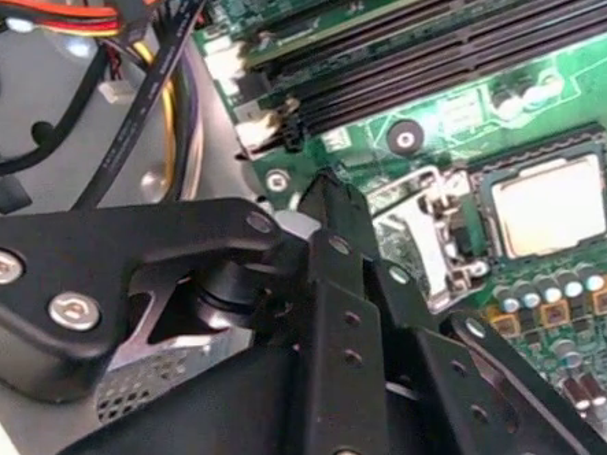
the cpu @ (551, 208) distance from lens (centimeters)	18.1
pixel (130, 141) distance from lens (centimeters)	16.3
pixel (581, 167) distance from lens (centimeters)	17.3
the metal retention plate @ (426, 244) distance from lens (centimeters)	19.2
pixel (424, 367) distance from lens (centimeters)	9.3
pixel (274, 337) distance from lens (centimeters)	10.5
